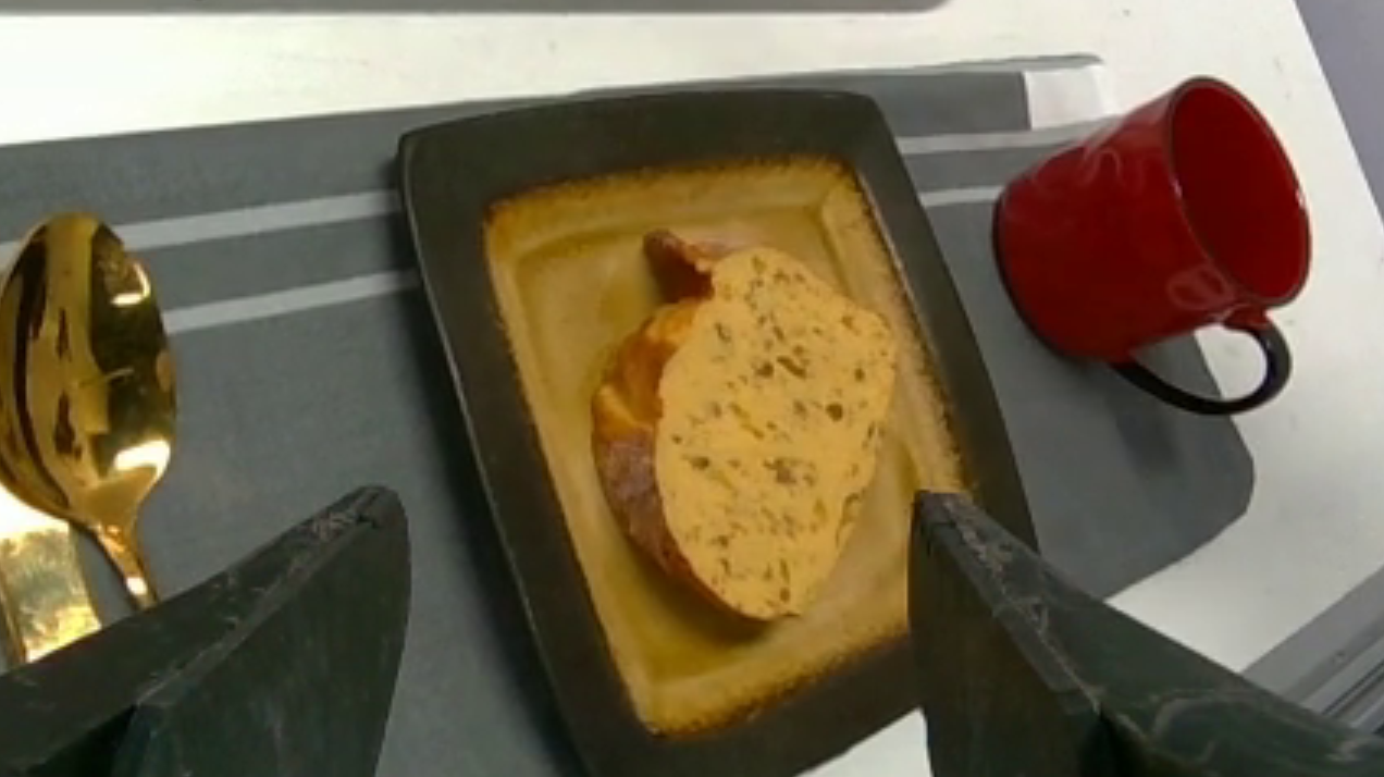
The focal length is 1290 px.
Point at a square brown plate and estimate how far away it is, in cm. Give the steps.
Pixel: (700, 706)
Opposite edges: (625, 100), (842, 750)
Apparent size = √((842 − 625)² + (750 − 100)²) = 685 px
Actual size ≈ 19.9 cm
Depth = focal length × actual size ÷ apparent size = 1290 × 19.9 ÷ 685 = 37.5 cm
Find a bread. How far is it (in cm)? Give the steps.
Pixel: (742, 409)
Opposite edges: (603, 382), (873, 472)
Apparent size = √((873 − 603)² + (472 − 382)²) = 285 px
Actual size ≈ 8.8 cm
Depth = focal length × actual size ÷ apparent size = 1290 × 8.8 ÷ 285 = 39.8 cm
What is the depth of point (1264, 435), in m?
0.602
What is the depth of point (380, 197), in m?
0.344
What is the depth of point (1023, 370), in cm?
49.1
